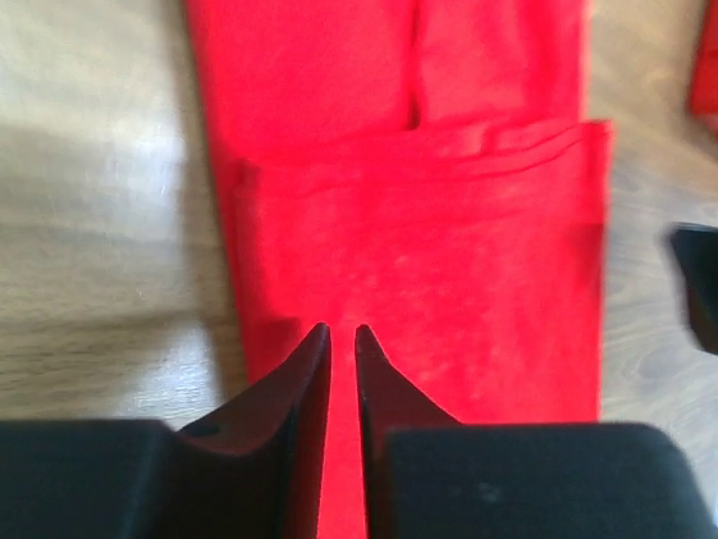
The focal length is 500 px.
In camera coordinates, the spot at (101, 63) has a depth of 13.1 centimeters.
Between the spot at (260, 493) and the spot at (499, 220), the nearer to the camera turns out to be the spot at (260, 493).
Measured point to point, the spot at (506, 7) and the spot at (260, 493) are 23.5 centimeters apart.
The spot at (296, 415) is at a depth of 8.7 centimeters.
